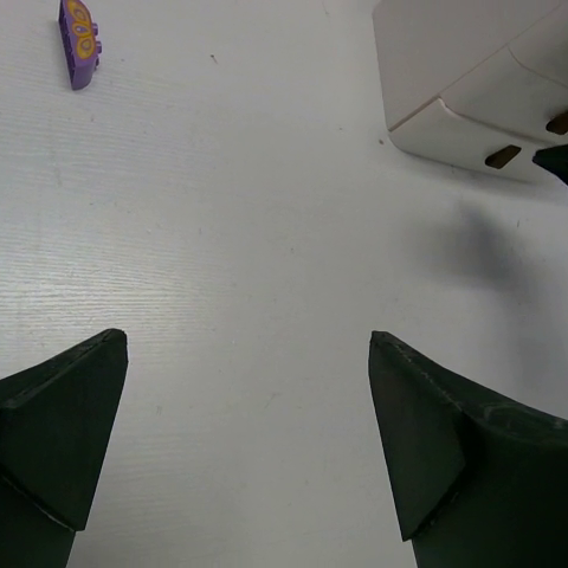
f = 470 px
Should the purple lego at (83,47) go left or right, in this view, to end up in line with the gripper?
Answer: Right.
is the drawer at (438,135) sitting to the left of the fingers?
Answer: No.
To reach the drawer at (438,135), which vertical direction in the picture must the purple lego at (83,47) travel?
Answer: Down.
